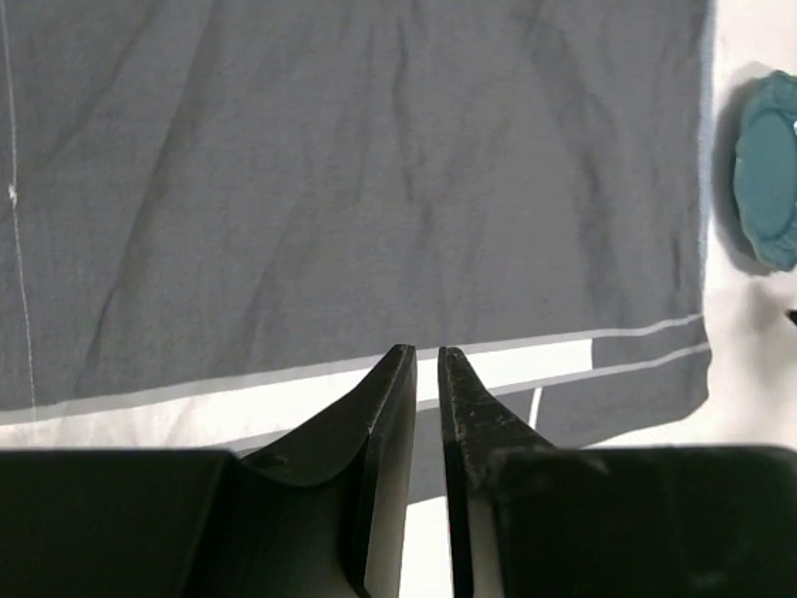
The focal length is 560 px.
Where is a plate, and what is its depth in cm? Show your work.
Pixel: (779, 152)
Endpoints: (774, 268), (785, 74)
Apparent size = √((785 - 774)² + (268 - 74)²) = 194 px
True size ≈ 19.9 cm
Distance = focal length · true size / apparent size = 560 · 19.9 / 194 = 57.4 cm
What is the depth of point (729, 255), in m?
0.557
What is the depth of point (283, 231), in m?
0.287
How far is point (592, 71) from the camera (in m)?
0.411
